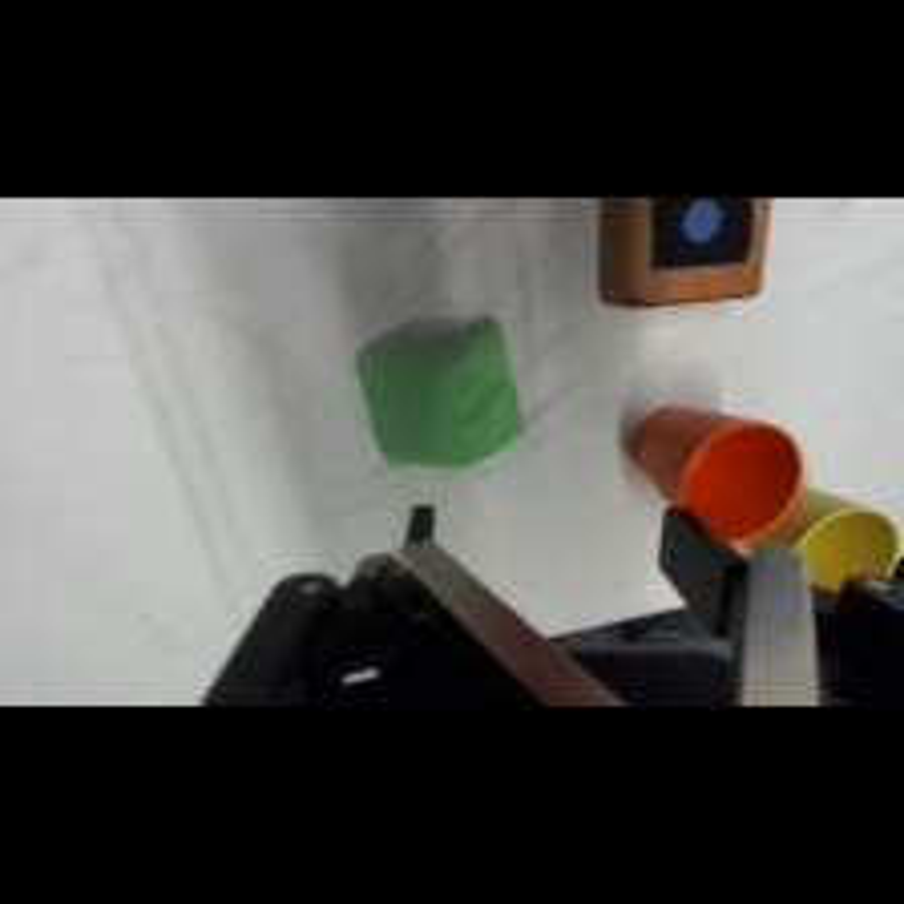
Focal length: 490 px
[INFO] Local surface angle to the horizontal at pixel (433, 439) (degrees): 28
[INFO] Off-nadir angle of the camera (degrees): 20
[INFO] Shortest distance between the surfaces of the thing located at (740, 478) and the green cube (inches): 3.5
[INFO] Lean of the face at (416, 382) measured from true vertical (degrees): 50
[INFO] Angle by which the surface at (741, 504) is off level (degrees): 73
